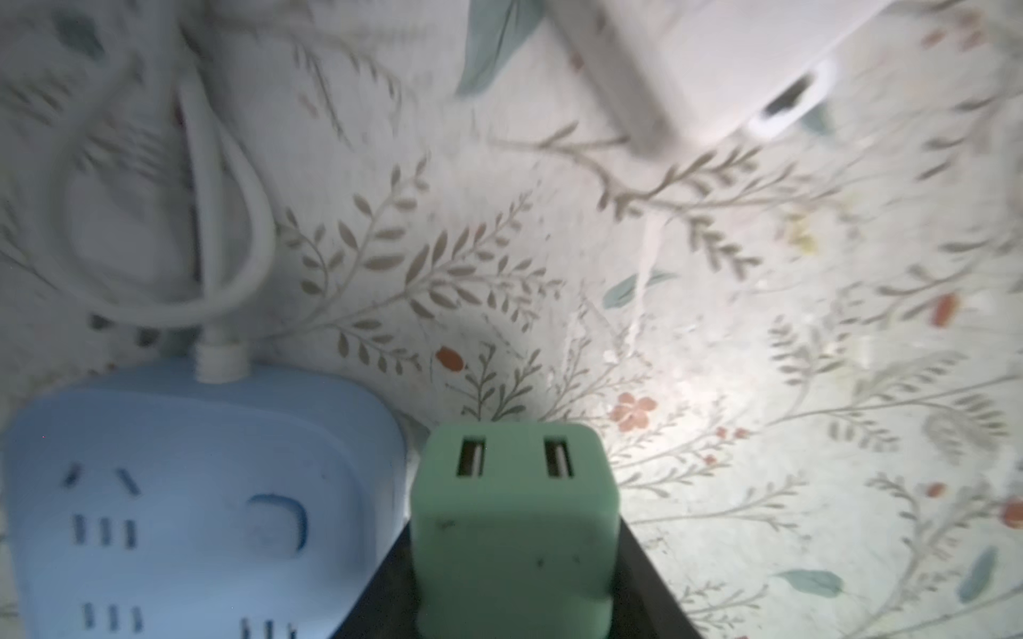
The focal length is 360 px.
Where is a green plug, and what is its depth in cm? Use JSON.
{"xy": [512, 498], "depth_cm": 6.7}
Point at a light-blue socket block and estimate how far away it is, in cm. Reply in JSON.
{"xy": [183, 498], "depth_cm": 9.2}
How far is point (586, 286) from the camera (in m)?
0.11
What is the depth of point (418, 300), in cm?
11.3
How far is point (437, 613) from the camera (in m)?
0.07
